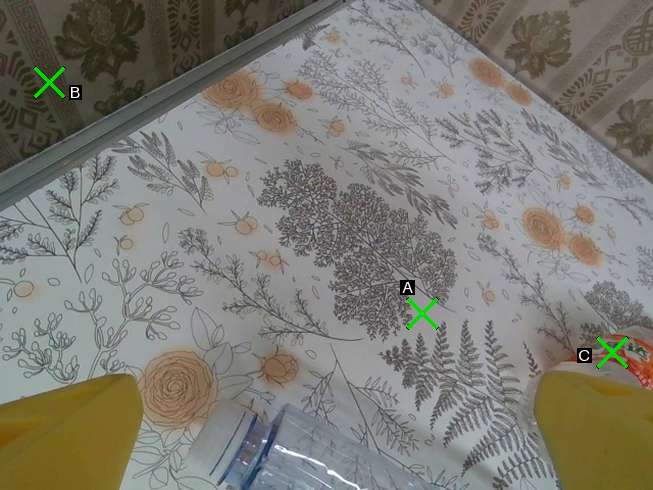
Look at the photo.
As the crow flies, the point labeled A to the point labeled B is 11.7 inches.
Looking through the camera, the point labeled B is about 10.5 inches away.
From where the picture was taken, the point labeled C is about 9.6 inches away.
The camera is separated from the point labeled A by 10.6 inches.
